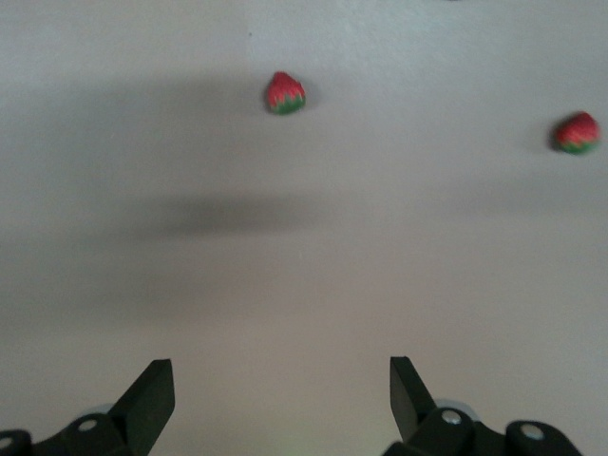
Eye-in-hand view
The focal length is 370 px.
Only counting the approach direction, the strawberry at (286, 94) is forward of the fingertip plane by 16.9 cm.
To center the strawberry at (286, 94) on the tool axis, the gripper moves 0.5 cm to the left and 15.7 cm up.
